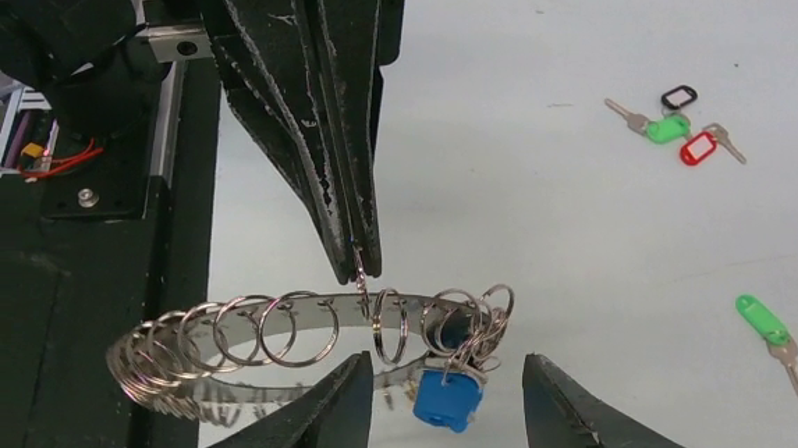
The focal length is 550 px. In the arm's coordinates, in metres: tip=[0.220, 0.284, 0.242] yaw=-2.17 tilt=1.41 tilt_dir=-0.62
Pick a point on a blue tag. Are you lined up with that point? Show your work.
Blue tag: pixel (447, 404)
Spot straight below the gripper: (433, 411)
Offset right in the image ≈ 0.004 m
Offset up in the image ≈ 0.003 m
Image right, in the arm's axes = (cos(yaw), sin(yaw)) = (cos(-2.17), sin(-2.17)) = (-0.564, -0.826)
Image up, in the arm's axes = (-sin(yaw), cos(yaw)) = (0.826, -0.564)
Move = offset right · image right + offset up · image up = 0.004 · (-0.564, -0.826) + 0.003 · (0.826, -0.564) = (0.000, -0.005) m
Goal = tip + move = (0.220, 0.284) + (0.000, -0.005) = (0.220, 0.279) m
Distance to move = √(0.000² + (-0.005)²) = 0.005 m
Lined up (within 0.02 m)? 0.005 < 0.02, so yes
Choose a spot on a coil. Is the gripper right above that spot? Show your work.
Coil: pixel (165, 363)
Spot straight below the gripper: (433, 411)
Offset right in the image ≈ -0.082 m
Offset up in the image ≈ 0.005 m
Image right, in the arm's axes = (cos(yaw), sin(yaw)) = (cos(-2.17), sin(-2.17)) = (-0.564, -0.826)
Image up, in the arm's axes = (-sin(yaw), cos(yaw)) = (0.826, -0.564)
Move = offset right · image right + offset up · image up = -0.082 · (-0.564, -0.826) + 0.005 · (0.826, -0.564) = (0.050, 0.065) m
Goal = tip + move = (0.220, 0.284) + (0.050, 0.065) = (0.270, 0.349) m
Distance to move = √(0.050² + 0.065²) = 0.082 m
Lined up (within 0.02 m)? 0.082 ≥ 0.02, so no
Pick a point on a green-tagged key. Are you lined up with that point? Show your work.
Green-tagged key: pixel (762, 320)
Spot straight below the gripper: (433, 411)
Offset right in the image ≈ 0.277 m
Offset up in the image ≈ 0.143 m
Image right, in the arm's axes = (cos(yaw), sin(yaw)) = (cos(-2.17), sin(-2.17)) = (-0.564, -0.826)
Image up, in the arm's axes = (-sin(yaw), cos(yaw)) = (0.826, -0.564)
Move = offset right · image right + offset up · image up = 0.277 · (-0.564, -0.826) + 0.143 · (0.826, -0.564) = (-0.038, -0.309) m
Goal = tip + move = (0.220, 0.284) + (-0.038, -0.309) = (0.182, -0.025) m
Distance to move = √((-0.038)² + (-0.309)²) = 0.311 m
Lined up (within 0.02 m)? 0.311 ≥ 0.02, so no
